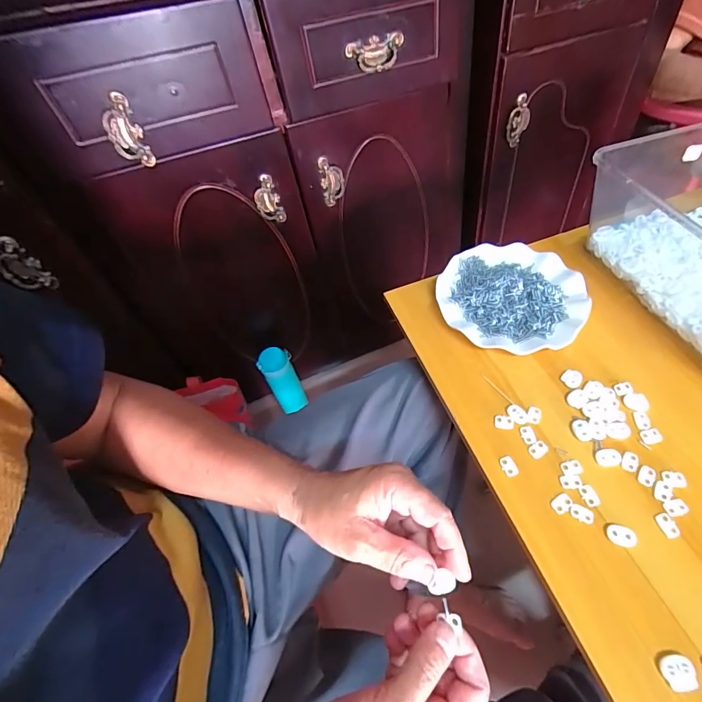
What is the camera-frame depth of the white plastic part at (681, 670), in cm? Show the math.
Edges: (660, 672), (697, 672)
True size parallel to the image plane ≈ 2.6 cm
Size in pixels = 697 - 660 = 37 px
Focal length ≈ 400 px
Distance = focal length × true size / size in pixels = 400 × 2.6 / 37 = 28.1 cm
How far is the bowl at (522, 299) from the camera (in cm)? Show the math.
Edges: (435, 299), (590, 299)
True size parallel to the image plane ≈ 20.0 cm
Size in pixels = 590 - 435 = 155 px
Distance = focal length × true size / size in pixels = 400 × 20.0 / 155 = 51.6 cm
